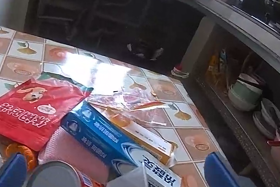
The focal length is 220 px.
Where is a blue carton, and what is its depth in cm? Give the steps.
Location: (113, 144)
Edge pixels: (111, 169), (133, 141)
Apparent size = √((133 - 111)² + (169 - 141)²) = 36 px
Real size ≈ 5.1 cm
Distance = focal length × real size / apparent size = 220 × 5.1 / 36 = 31.2 cm
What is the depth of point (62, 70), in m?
0.516
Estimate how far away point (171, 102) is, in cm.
56.8
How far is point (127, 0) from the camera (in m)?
1.395
